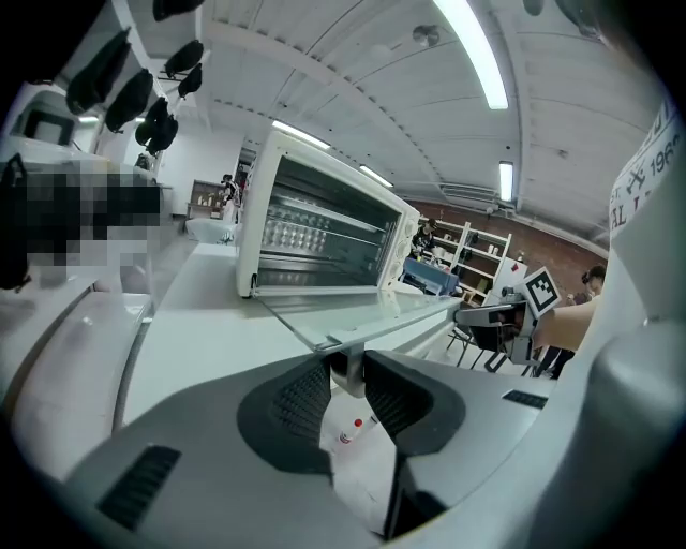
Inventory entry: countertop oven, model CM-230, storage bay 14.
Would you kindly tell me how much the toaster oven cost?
I'm afraid the price can't be told from the photo.
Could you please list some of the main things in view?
Toaster oven, gripper, counter, shelves, ceiling lights
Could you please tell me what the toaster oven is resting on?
A white countertop
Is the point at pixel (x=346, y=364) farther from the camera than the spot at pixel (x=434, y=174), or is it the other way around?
the spot at pixel (x=434, y=174)
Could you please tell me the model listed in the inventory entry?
CM-230
